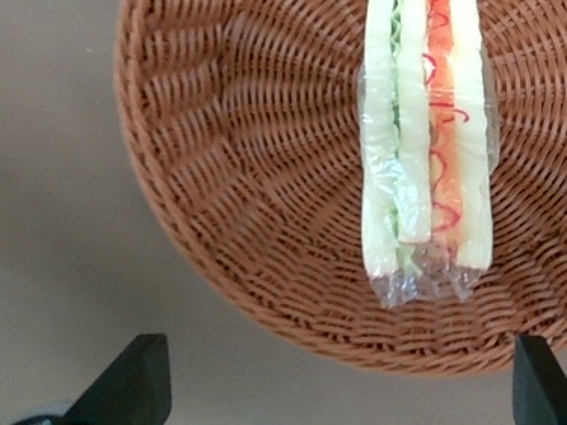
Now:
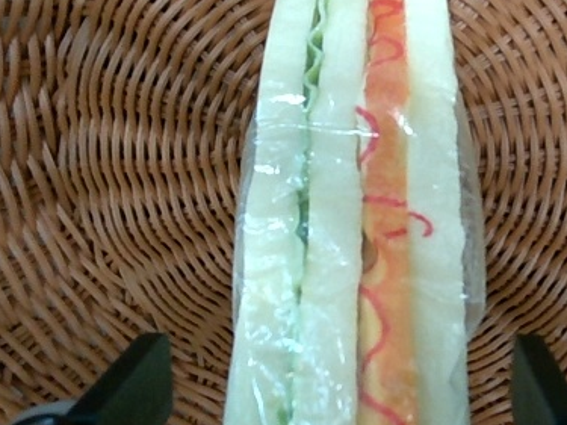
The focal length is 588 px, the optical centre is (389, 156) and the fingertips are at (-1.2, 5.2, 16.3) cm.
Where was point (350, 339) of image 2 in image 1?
[426, 170]
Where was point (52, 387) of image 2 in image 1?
[228, 250]
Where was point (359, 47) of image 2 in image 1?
[422, 19]
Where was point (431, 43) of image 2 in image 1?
[466, 15]
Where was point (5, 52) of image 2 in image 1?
[195, 35]
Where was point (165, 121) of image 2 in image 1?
[294, 76]
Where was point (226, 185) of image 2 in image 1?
[333, 117]
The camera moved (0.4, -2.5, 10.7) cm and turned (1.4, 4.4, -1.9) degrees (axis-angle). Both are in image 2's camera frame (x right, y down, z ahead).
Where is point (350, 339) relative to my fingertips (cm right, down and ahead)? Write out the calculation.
Match in image 1: (426, 170)
Lens distortion: small
Without the rotation = (426, 170) rotated by (-1.4, -4.4, 1.9) degrees = (380, 185)
Shift in y = 185 - 339 = -154 px
Pixels from centre = 185 - 156 = 29 px
Depth = (focal length × move down - pixels from centre × move ahead) / shift = (588 × (-2.5) - 29 × 10.7) / (-154) = (-1470 - 310.3) / (-154) = -1780.3 / (-154) = 11.6 cm
Right of the camera = (x - centre x) × depth / focal length = (350 - 389) × 11.6 / 588 = -0.8 cm
Down from the camera = (y - centre y) × depth / focal length = (339 - 156) × 11.6 / 588 = 3.6 cm
Offset = (right, down, depth) - fingertips = (-0.8, 3.6, 11.6) - (-1.2, 5.2, 16.3) = (0.4, -1.6, -4.7) cm
Would the fingertips close on that exact spot? no
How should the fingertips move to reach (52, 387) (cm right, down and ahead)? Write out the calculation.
Match in image 1: (228, 250)
Lens distortion: small
Without the rotation = (228, 250) rotated by (-1.4, -4.4, 1.9) degrees = (174, 261)
Shift in y = 261 - 387 = -126 px
Pixels from centre = 261 - 156 = 105 px
Depth = (focal length × move down - pixels from centre × move ahead) / shift = (588 × (-2.5) - 105 × 10.7) / (-126) = (-1470 - 1123.5) / (-126) = -2593.5 / (-126) = 20.6 cm
Right of the camera = (x - centre x) × depth / focal length = (52 - 389) × 20.6 / 588 = -11.8 cm
Down from the camera = (y - centre y) × depth / focal length = (387 - 156) × 20.6 / 588 = 8.1 cm
Offset = (right, down, depth) - fingertips = (-11.8, 8.1, 20.6) - (-1.2, 5.2, 16.3) = (-10.6, 2.9, 4.3) cm
Would the fingertips close on that exact spot? no
